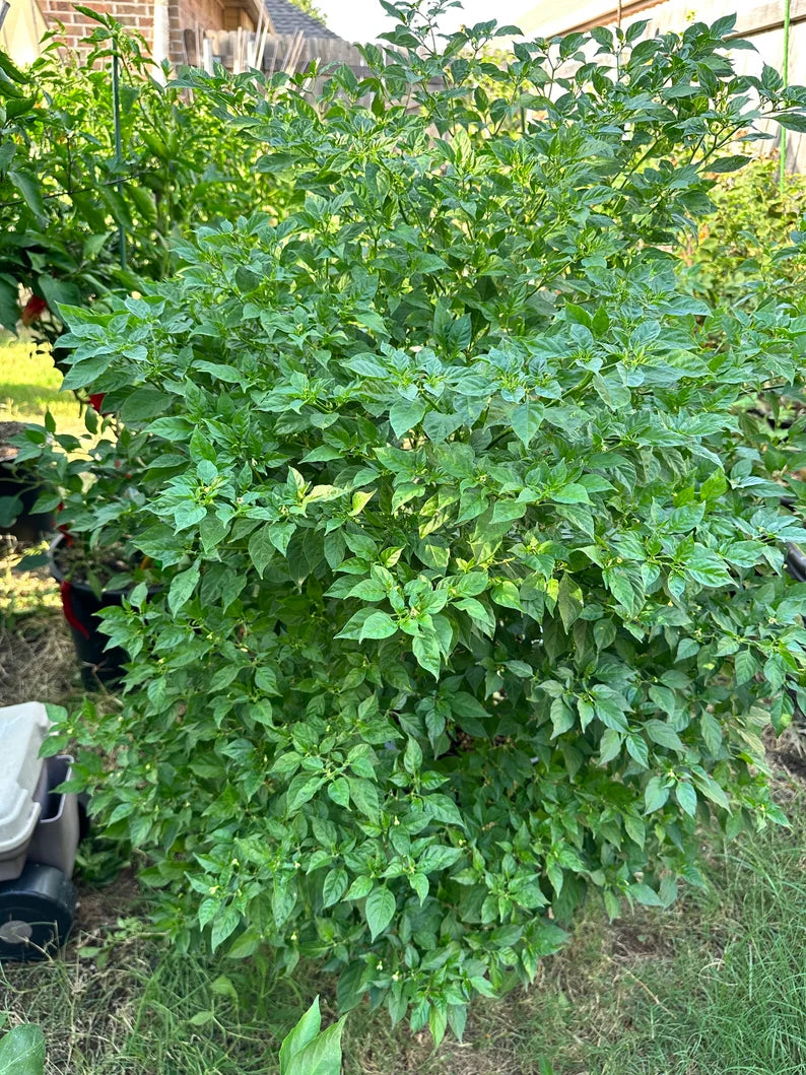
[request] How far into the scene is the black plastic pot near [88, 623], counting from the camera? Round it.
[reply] Maybe 243 cm.
